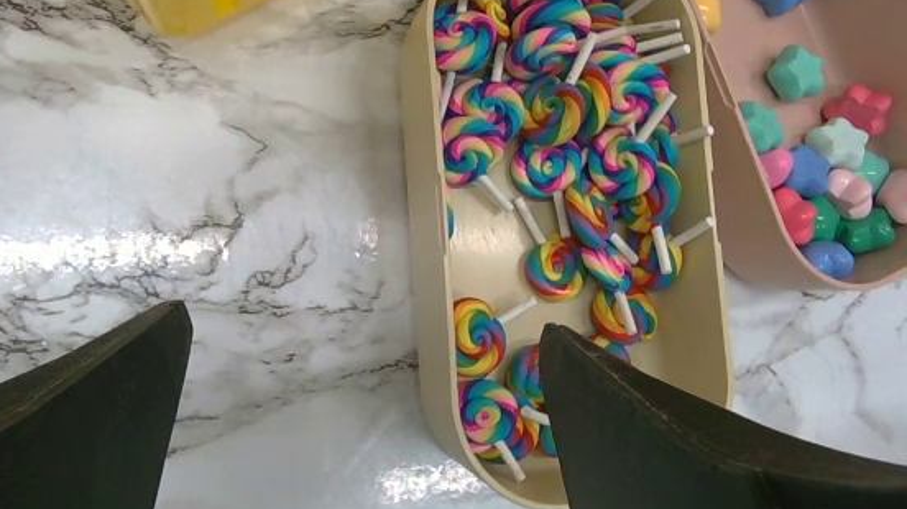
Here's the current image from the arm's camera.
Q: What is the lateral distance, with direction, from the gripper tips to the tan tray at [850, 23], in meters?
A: 0.20 to the right
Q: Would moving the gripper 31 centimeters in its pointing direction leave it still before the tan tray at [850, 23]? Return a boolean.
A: False
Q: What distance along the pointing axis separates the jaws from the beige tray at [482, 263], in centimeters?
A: 7
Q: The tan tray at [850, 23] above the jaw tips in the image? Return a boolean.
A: True
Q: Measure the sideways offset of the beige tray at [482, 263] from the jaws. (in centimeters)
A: 4 to the right
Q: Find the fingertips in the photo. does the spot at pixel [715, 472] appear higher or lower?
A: Lower
